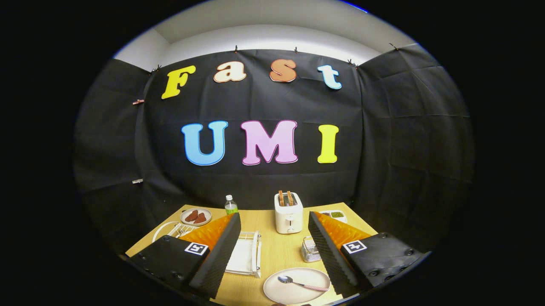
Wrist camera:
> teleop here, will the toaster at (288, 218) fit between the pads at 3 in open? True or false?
False.
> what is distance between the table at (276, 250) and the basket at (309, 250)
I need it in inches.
6.6 in.
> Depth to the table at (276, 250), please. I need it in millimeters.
458 mm.
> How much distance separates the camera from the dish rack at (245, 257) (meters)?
0.394 m.
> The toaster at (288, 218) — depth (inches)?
21.1 in.
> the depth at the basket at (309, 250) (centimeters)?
36.7 cm.
